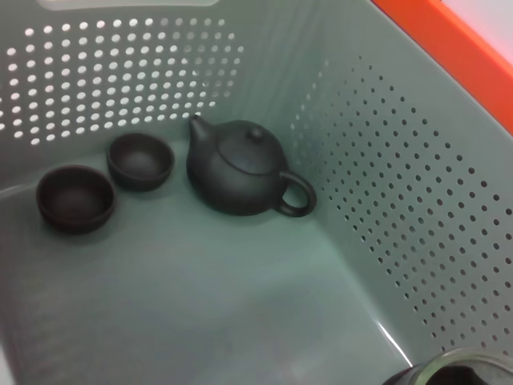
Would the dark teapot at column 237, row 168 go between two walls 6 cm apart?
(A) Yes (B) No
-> B
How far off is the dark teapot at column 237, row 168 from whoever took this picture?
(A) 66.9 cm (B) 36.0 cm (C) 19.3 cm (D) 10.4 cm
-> B
